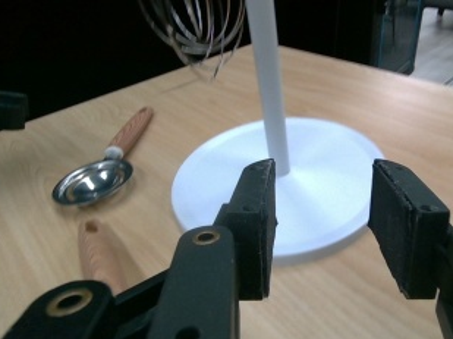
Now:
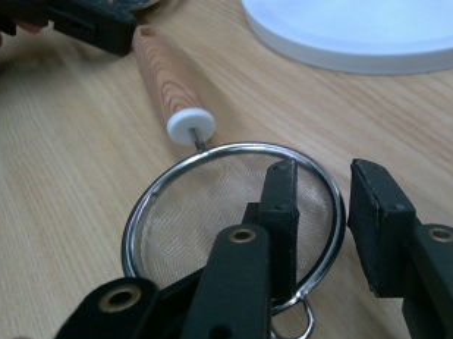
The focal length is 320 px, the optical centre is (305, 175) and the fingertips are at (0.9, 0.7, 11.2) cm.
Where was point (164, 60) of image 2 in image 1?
[102, 259]
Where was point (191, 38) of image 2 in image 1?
[129, 226]
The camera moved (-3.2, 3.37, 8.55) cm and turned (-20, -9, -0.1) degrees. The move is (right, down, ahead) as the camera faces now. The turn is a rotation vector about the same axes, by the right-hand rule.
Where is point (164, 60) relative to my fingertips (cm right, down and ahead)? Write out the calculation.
Match in image 1: (102, 259)
Lens distortion: small
Corrected for the turn = (102, 259) rotated by (20, 9, 0.1) degrees = (171, 143)
Parallax in y = 143 - 60 = 83 px
Pixels from centre = 143 - 175 = -32 px
Depth = (focal length * move down - pixels from centre * move ahead) / parallax = (320 * 3.37 - (-32) * 8.55) / 83 = (1078.4 - (-273.6)) / 83 = 1352 / 83 = 16.3 cm
Right of the camera = (x - centre x) * depth / focal length = (164 - 305) * 16.3 / 320 = -7.2 cm
Down from the camera = (y - centre y) * depth / focal length = (60 - 175) * 16.3 / 320 = -5.9 cm
From the fingertips = (right, down, depth) - fingertips = (-7.2, -5.9, 16.3) - (0.9, 0.7, 11.2) = (-8.1, -6.6, 5.1) cm
Between the fingers? no
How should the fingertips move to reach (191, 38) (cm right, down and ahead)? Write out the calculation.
Match in image 1: (129, 226)
Lens distortion: small
Corrected for the turn = (129, 226) rotated by (20, 9, 0.1) degrees = (189, 113)
Parallax in y = 113 - 38 = 75 px
Pixels from centre = 113 - 175 = -62 px
Depth = (focal length * move down - pixels from centre * move ahead) / parallax = (320 * 3.37 - (-62) * 8.55) / 75 = (1078.4 - (-530.1)) / 75 = 1608.5 / 75 = 21.4 cm
Right of the camera = (x - centre x) * depth / focal length = (191 - 305) * 21.4 / 320 = -7.6 cm
Down from the camera = (y - centre y) * depth / focal length = (38 - 175) * 21.4 / 320 = -9.2 cm
From the fingertips = (right, down, depth) - fingertips = (-7.6, -9.2, 21.4) - (0.9, 0.7, 11.2) = (-8.5, -9.9, 10.2) cm
Between the fingers? no
